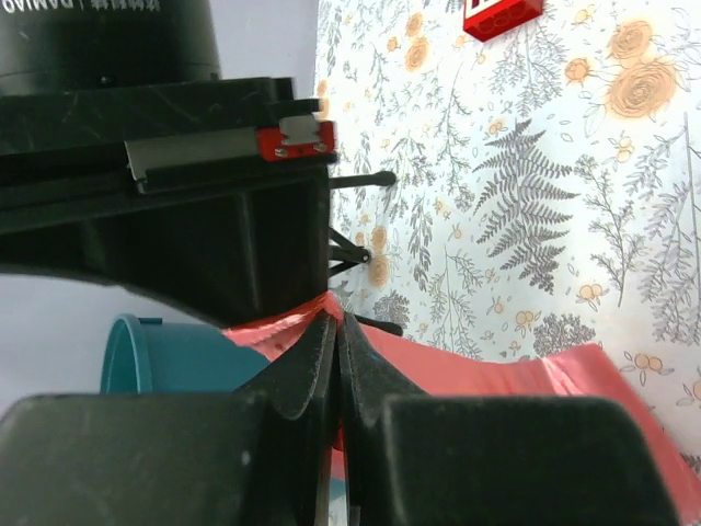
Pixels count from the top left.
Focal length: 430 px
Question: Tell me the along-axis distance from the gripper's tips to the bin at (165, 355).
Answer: Looks like 3.8 inches.

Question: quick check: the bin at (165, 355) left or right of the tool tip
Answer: From what I can see, left.

